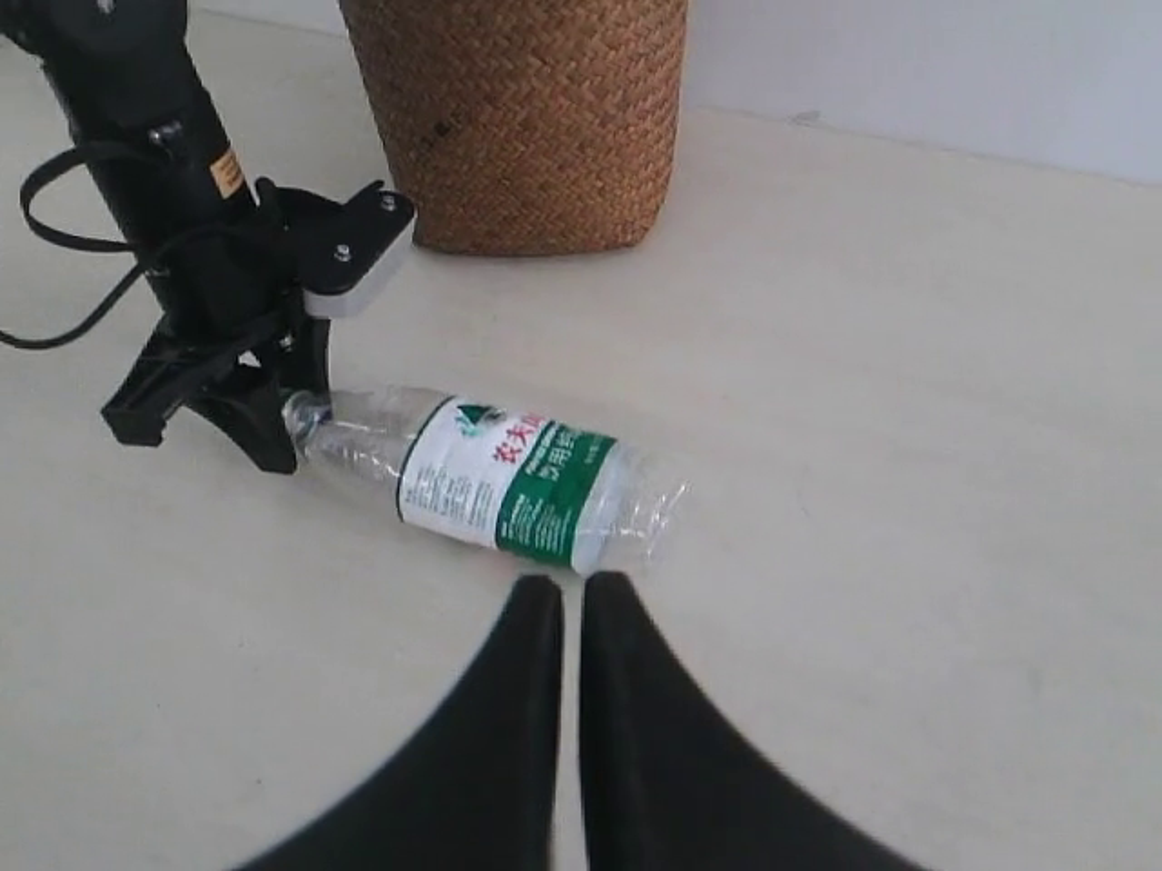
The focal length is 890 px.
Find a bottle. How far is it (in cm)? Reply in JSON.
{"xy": [547, 490], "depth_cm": 40.5}
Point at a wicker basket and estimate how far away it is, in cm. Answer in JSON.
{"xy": [527, 113], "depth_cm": 50.9}
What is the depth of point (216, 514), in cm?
46.5
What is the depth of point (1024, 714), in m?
0.36
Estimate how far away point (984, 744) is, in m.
0.35
